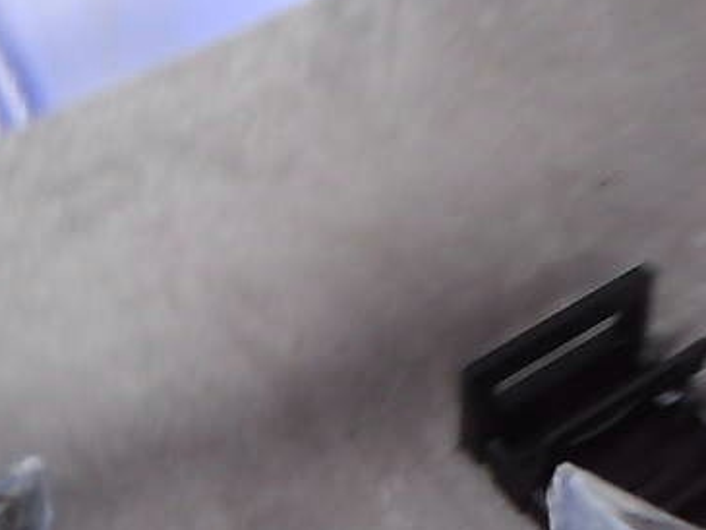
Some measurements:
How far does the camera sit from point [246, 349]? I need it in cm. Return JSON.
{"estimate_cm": 54.4}
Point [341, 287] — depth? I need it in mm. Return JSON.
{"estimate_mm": 569}
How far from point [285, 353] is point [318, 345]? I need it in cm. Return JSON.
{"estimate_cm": 2.1}
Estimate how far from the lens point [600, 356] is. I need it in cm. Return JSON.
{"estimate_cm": 47.2}
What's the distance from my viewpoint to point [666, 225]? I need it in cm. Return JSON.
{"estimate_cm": 57.6}
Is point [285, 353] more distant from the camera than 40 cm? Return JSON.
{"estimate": true}
